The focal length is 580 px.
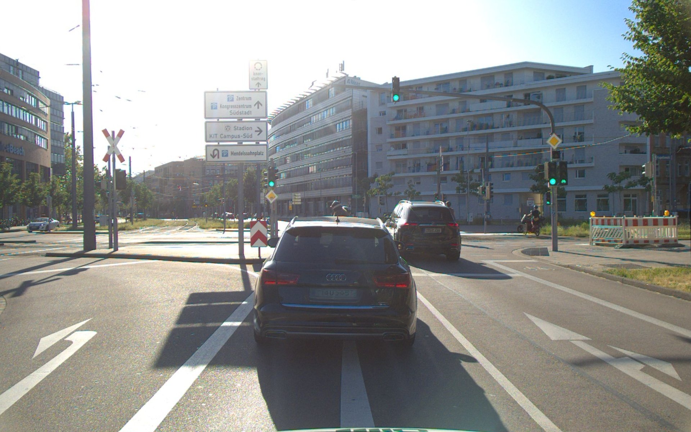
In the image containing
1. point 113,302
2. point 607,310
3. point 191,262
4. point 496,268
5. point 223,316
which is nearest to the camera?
point 223,316

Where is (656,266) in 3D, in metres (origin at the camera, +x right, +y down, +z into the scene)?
(7.43, 1.24, 14.13)

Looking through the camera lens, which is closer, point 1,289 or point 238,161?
point 1,289

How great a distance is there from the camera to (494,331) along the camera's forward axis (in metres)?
7.70

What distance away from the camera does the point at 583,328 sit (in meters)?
7.82

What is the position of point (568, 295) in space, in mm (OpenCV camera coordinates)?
(4077, 1478, 10914)

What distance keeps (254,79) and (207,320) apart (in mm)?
11670

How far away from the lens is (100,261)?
19049 millimetres

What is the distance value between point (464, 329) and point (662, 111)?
280 inches

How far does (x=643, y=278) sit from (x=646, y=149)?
7264 cm

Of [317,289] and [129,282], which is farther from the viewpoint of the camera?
[129,282]

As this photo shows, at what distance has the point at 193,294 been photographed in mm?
10866

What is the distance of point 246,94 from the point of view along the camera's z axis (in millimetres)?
18468

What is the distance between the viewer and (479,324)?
811cm

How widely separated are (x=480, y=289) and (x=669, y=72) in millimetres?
5348

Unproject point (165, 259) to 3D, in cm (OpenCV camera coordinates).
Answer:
(-620, 150, 1940)

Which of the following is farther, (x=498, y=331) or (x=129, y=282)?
(x=129, y=282)

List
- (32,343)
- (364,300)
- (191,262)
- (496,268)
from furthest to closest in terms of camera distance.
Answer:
(191,262)
(496,268)
(32,343)
(364,300)

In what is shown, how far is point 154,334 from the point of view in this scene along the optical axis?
7327mm

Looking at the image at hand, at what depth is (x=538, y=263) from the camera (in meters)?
16.9

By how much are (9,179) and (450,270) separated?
68034mm

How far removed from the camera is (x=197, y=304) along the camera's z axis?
978 cm

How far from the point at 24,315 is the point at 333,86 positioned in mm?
13531
